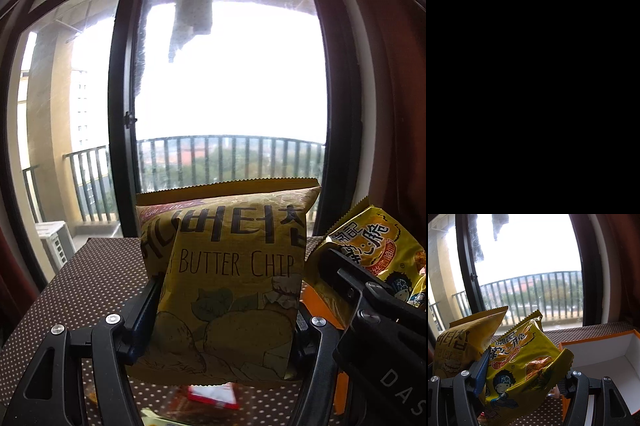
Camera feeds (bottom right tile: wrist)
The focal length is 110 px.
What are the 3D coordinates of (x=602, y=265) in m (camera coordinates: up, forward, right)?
(0.316, 0.502, 0.405)

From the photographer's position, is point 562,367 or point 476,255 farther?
point 476,255

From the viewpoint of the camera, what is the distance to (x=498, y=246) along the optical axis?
0.578 m

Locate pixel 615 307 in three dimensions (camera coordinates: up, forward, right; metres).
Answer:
(0.082, 0.533, 0.493)

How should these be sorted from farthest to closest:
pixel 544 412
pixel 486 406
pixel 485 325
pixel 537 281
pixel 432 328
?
pixel 432 328, pixel 537 281, pixel 544 412, pixel 485 325, pixel 486 406

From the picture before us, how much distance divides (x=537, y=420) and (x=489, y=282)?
2.496ft

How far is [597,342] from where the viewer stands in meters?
0.282

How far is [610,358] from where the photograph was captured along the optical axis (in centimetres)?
29.8

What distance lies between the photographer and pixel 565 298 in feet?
2.376

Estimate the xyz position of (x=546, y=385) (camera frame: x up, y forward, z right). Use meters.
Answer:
(-0.046, 0.070, 0.010)

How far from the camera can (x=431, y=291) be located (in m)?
1.719

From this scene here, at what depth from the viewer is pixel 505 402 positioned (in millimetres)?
64

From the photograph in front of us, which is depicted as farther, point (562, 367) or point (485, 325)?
point (485, 325)

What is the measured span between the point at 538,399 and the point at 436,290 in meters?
2.751

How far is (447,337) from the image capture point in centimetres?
8.9

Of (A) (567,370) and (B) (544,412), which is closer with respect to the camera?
(A) (567,370)

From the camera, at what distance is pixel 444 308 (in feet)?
6.124

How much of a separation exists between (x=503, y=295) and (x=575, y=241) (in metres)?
0.606

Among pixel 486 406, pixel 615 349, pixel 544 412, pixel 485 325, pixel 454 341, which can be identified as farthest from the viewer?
pixel 615 349

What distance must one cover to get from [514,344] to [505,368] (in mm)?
26

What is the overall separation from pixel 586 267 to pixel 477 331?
675mm

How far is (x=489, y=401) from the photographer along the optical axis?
6.6 cm

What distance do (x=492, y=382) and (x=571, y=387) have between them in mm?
64
